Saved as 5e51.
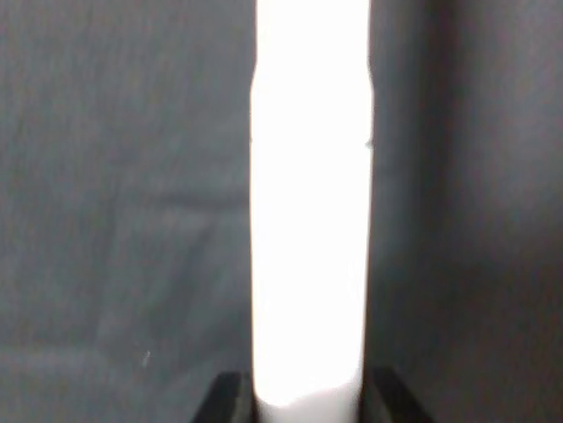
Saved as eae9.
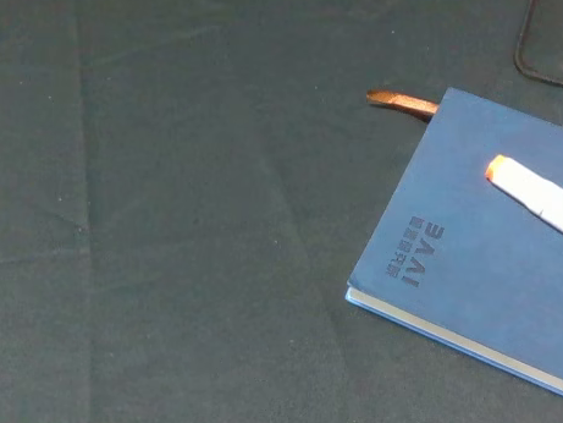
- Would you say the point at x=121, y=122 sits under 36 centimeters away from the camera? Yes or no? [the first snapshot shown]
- yes
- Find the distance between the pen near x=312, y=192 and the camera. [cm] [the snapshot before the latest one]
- 11.0 centimeters
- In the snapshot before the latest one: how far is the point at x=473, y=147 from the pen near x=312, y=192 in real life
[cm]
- 6.5 centimeters
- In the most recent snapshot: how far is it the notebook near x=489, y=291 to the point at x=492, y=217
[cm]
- 4.5 centimeters
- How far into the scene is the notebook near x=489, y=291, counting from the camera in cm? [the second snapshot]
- 37.4 centimeters
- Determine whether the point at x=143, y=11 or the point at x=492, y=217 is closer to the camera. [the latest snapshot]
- the point at x=492, y=217
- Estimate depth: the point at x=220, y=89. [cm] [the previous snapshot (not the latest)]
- 16.0 centimeters
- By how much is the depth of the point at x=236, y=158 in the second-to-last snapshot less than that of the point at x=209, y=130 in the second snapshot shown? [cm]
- 28.8 centimeters
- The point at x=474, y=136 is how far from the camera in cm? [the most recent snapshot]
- 43.1 centimeters
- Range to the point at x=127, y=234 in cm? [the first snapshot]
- 17.2 centimeters
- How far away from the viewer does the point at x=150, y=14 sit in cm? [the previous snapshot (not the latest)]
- 15.6 centimeters
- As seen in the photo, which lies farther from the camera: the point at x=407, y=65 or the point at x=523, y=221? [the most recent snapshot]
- the point at x=407, y=65
